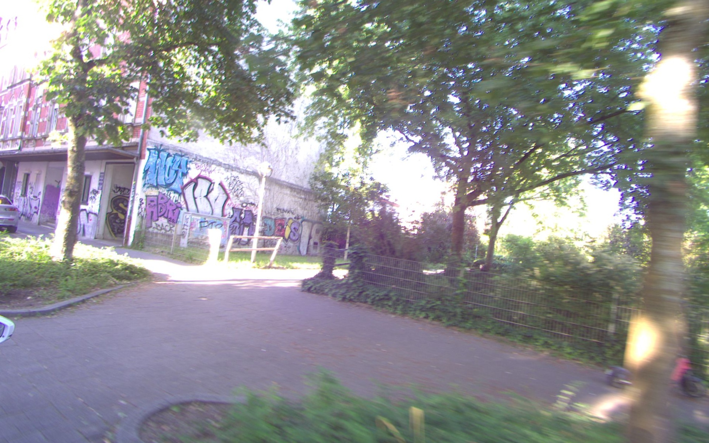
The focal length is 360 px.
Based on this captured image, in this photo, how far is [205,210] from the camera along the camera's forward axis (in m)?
16.7

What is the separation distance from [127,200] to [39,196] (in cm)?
781

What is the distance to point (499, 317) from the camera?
7.25 meters

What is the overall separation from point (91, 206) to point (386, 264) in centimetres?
1476

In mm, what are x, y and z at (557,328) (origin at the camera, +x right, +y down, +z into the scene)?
(3585, 1673, 6507)

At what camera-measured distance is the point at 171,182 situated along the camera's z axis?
49.9 feet

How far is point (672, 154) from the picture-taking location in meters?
2.20

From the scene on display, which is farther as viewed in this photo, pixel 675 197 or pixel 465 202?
pixel 465 202

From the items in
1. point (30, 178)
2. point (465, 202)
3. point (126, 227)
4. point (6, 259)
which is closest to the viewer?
point (6, 259)

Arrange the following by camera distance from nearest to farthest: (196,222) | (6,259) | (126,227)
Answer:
1. (6,259)
2. (126,227)
3. (196,222)

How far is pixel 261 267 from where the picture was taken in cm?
1286

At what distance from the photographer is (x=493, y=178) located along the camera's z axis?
442 inches

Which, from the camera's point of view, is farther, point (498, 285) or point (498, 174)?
point (498, 174)

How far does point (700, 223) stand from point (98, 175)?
19.8 metres

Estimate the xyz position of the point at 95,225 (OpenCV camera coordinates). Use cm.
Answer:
(-1148, -24, 1607)

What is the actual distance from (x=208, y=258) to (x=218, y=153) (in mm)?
6563

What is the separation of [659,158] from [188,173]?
16.5m

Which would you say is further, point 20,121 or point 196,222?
point 20,121

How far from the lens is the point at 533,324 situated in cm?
646

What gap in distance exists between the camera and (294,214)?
21.5 metres

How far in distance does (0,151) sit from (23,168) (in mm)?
5123

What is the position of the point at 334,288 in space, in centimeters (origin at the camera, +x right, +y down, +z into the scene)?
(-52, 134, 882)

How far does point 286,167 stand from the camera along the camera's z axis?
20.7m
